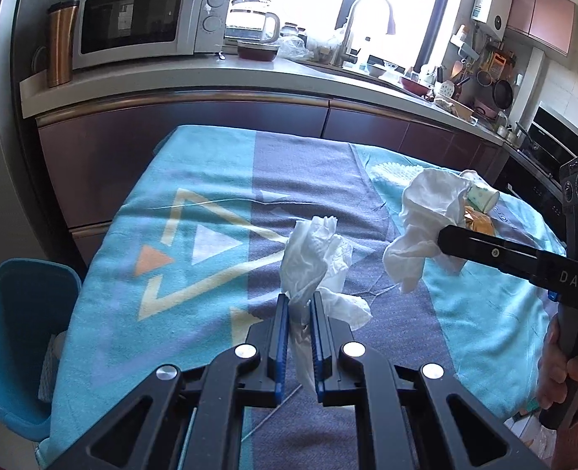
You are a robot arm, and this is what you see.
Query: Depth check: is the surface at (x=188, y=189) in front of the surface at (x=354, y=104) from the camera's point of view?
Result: yes
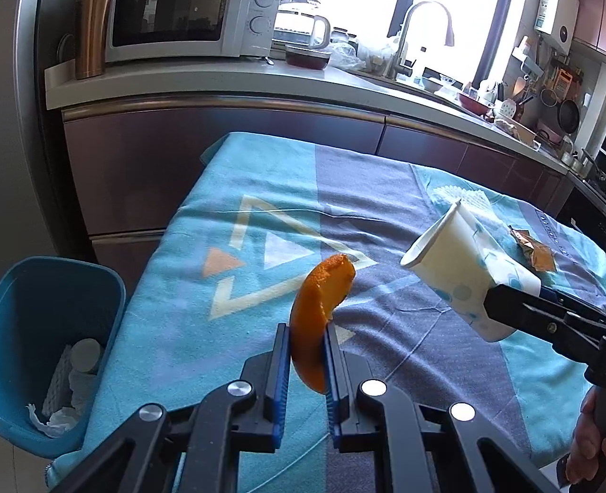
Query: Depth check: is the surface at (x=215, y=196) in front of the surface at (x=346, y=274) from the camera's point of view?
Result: no
